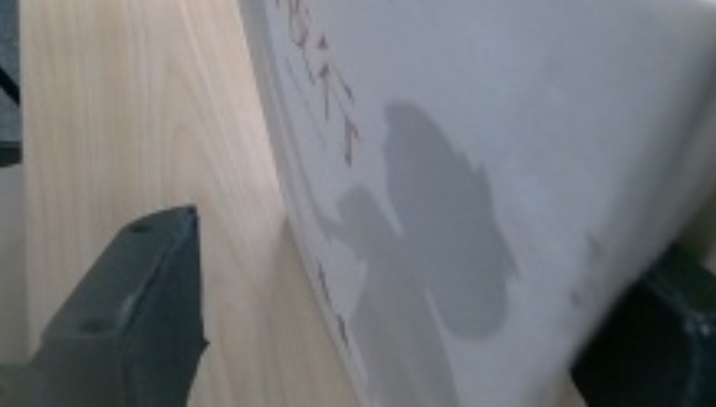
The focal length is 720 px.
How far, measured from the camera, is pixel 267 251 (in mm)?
278

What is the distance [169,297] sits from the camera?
0.087 meters

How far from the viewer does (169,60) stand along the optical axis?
13.47 inches

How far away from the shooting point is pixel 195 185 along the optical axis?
297 millimetres

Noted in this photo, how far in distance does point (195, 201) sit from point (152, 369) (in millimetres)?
216

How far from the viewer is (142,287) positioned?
82 millimetres

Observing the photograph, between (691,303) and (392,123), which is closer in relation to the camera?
(691,303)

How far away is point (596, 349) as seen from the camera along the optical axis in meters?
0.090

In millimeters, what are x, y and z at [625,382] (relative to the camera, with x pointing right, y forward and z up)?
(31, 85, -21)

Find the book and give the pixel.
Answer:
(477, 155)

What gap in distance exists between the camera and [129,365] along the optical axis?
0.072 metres

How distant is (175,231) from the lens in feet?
0.320

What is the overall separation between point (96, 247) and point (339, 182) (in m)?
0.145

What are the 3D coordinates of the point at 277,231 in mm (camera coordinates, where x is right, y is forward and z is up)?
(-32, 283, -11)

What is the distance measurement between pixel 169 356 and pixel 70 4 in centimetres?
33.5

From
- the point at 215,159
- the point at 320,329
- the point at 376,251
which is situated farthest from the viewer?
the point at 215,159

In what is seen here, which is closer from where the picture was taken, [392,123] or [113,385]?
[113,385]

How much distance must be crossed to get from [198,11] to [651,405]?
0.328 metres
